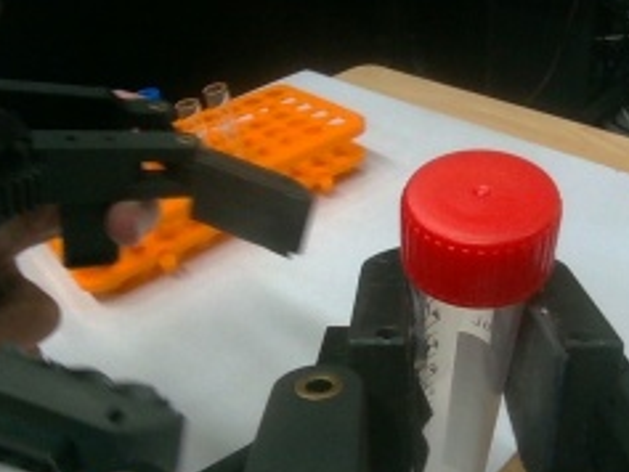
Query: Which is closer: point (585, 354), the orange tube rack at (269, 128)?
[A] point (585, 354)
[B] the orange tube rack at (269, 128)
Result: A
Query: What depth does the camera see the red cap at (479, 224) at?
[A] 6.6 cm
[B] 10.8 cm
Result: A
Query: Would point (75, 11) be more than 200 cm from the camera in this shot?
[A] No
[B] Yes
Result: A
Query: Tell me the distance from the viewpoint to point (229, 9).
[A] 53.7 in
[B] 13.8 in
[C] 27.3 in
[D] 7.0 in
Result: A
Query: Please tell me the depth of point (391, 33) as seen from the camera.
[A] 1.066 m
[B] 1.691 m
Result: B
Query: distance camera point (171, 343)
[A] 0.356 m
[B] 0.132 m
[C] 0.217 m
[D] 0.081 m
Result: A
